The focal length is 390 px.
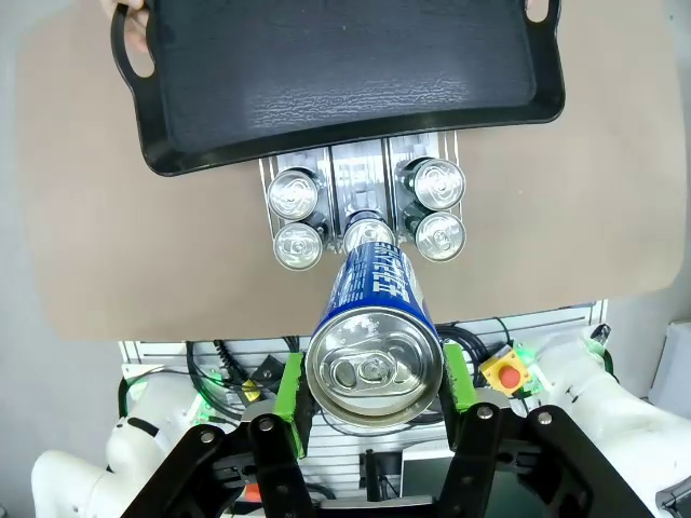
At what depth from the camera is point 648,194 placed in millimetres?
501

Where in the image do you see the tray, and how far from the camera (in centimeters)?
[346,87], 32.0 centimeters

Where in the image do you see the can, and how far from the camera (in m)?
(375, 362), 0.131 m

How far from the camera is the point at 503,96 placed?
31.8 centimetres

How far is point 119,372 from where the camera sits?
160.2cm

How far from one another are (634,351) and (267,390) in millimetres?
1798

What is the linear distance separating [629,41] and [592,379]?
581mm

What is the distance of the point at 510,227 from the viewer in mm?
521

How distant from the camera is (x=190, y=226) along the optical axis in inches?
20.83

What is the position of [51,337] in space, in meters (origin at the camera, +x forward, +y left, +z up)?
(1.567, 1.496, -0.372)

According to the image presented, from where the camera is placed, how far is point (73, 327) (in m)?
0.577

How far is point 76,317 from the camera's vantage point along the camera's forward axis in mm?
572

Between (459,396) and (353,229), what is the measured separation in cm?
28.3

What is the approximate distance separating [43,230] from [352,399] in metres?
0.672

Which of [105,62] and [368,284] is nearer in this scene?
[368,284]

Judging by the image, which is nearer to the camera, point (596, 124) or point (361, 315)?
point (361, 315)

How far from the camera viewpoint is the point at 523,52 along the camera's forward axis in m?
0.304

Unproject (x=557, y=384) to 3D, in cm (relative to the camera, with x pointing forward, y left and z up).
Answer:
(62.3, -39.1, -22.2)

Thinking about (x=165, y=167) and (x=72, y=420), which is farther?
(x=72, y=420)
